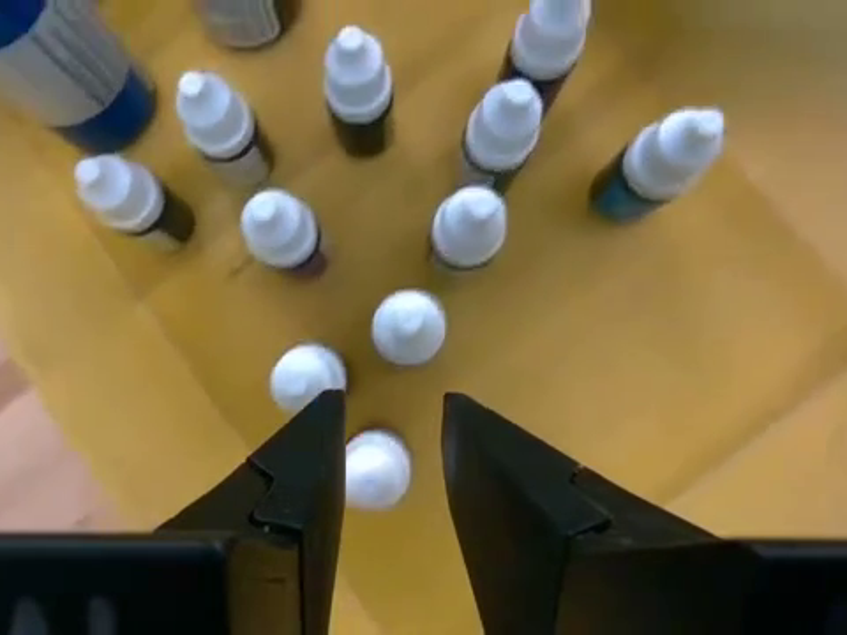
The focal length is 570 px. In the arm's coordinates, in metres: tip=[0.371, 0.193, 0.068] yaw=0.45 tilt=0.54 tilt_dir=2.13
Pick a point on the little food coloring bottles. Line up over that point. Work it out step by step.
Little food coloring bottles: at (408, 328)
Spot straight below the gripper: (399, 425)
Offset right in the image ≈ 0.002 m
Offset up in the image ≈ 0.022 m
Image right, in the arm's axes = (cos(yaw), sin(yaw)) = (cos(0.45), sin(0.45)) = (0.900, 0.435)
Image up, in the arm's axes = (-sin(yaw), cos(yaw)) = (-0.435, 0.900)
Move = offset right × image right + offset up × image up = 0.002 × (0.900, 0.435) + 0.022 × (-0.435, 0.900) = (-0.008, 0.021) m
Goal = tip + move = (0.371, 0.193) + (-0.008, 0.021) = (0.363, 0.214) m
Length of the move = √((-0.008)² + 0.021²) = 0.022 m
Lined up before moving (within 0.02 m)? 0.022 ≥ 0.02, so no
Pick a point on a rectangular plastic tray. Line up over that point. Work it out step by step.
Rectangular plastic tray: at (701, 353)
Spot straight below the gripper: (399, 425)
Offset right in the image ≈ 0.086 m
Offset up in the image ≈ 0.020 m
Image right, in the arm's axes = (cos(yaw), sin(yaw)) = (cos(0.45), sin(0.45)) = (0.900, 0.435)
Image up, in the arm's axes = (-sin(yaw), cos(yaw)) = (-0.435, 0.900)
Move = offset right × image right + offset up × image up = 0.086 × (0.900, 0.435) + 0.020 × (-0.435, 0.900) = (0.069, 0.055) m
Goal = tip + move = (0.371, 0.193) + (0.069, 0.055) = (0.440, 0.248) m
Length of the move = √(0.069² + 0.055²) = 0.088 m
Lined up before moving (within 0.02 m)? 0.088 ≥ 0.02, so no
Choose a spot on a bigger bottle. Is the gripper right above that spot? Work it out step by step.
Bigger bottle: at (46, 62)
Spot straight below the gripper: (399, 425)
Offset right in the image ≈ -0.083 m
Offset up in the image ≈ 0.086 m
Image right, in the arm's axes = (cos(yaw), sin(yaw)) = (cos(0.45), sin(0.45)) = (0.900, 0.435)
Image up, in the arm's axes = (-sin(yaw), cos(yaw)) = (-0.435, 0.900)
Move = offset right × image right + offset up × image up = -0.083 × (0.900, 0.435) + 0.086 × (-0.435, 0.900) = (-0.112, 0.041) m
Goal = tip + move = (0.371, 0.193) + (-0.112, 0.041) = (0.259, 0.234) m
Length of the move = √((-0.112)² + 0.041²) = 0.119 m
Lined up (within 0.02 m)? 0.119 ≥ 0.02, so no
